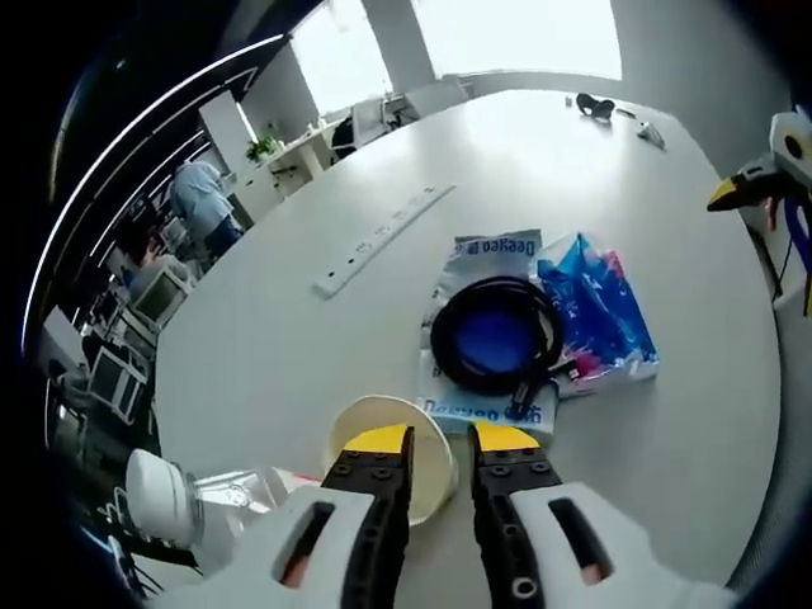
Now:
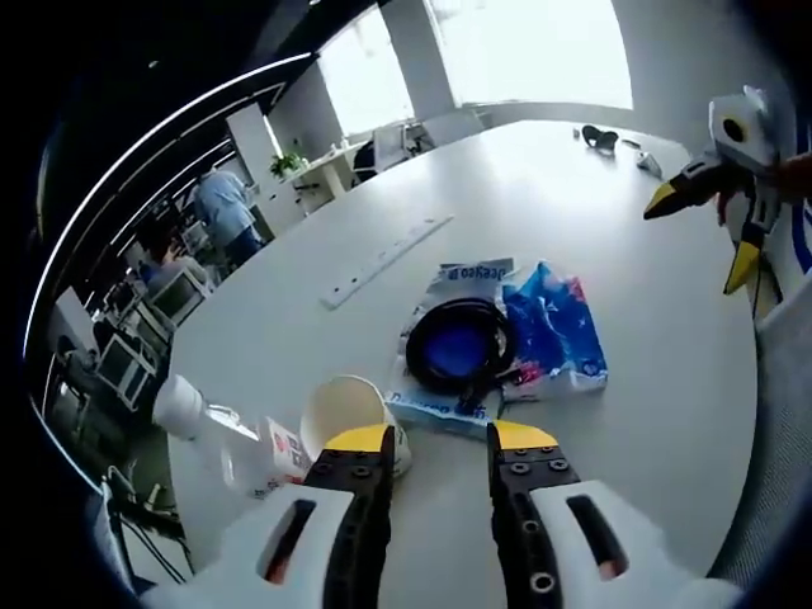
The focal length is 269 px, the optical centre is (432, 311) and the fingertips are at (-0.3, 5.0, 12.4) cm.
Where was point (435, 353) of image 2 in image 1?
[467, 344]
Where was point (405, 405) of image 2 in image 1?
[445, 416]
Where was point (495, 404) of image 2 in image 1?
[549, 402]
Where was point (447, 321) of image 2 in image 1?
[473, 304]
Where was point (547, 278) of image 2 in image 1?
[586, 252]
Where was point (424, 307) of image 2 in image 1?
[445, 289]
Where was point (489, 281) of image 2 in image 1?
[516, 255]
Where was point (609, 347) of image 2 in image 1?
[654, 328]
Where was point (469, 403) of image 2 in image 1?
[524, 406]
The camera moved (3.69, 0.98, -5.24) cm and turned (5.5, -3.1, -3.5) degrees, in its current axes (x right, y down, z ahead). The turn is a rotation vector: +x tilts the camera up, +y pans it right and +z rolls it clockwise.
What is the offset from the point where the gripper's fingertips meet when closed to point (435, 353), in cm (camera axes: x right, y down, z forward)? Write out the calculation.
Match in image 1: (467, 344)
Lens distortion: small
Without the rotation = (467, 344) rotated by (-5.5, 3.1, 3.5) degrees = (480, 374)
Shift in x = 480 - 435 = 45 px
Pixels from centre = 480 - 432 = 48 px
Depth = (focal length * move right - pixels from centre * move ahead) / shift = (269 * 3.69 - 48 * (-5.24)) / 45 = (992.61 - (-251.52)) / 45 = 1244.13 / 45 = 27.6 cm
Right of the camera = (x - centre x) * depth / focal length = (435 - 432) * 27.6 / 269 = 0.3 cm
Down from the camera = (y - centre y) * depth / focal length = (353 - 311) * 27.6 / 269 = 4.3 cm
Offset = (right, down, depth) - fingertips = (0.3, 4.3, 27.6) - (-0.3, 5.0, 12.4) = (0.6, -0.7, 15.2) cm
Between the fingers? no
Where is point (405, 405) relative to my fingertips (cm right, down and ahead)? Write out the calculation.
Match in image 1: (445, 416)
Lens distortion: small
Without the rotation = (445, 416) rotated by (-5.5, 3.1, 3.5) degrees = (453, 449)
Shift in x = 453 - 405 = 48 px
Pixels from centre = 453 - 432 = 21 px
Depth = (focal length * move right - pixels from centre * move ahead) / shift = (269 * 3.69 - 21 * (-5.24)) / 48 = (992.61 - (-110.04)) / 48 = 1102.65 / 48 = 23.0 cm
Right of the camera: about -2.4 cm
Down from the camera: about 8.4 cm
Offset = (right, down, depth) - fingertips = (-2.4, 8.4, 23.0) - (-0.3, 5.0, 12.4) = (-2.1, 3.4, 10.6) cm
Between the fingers? no
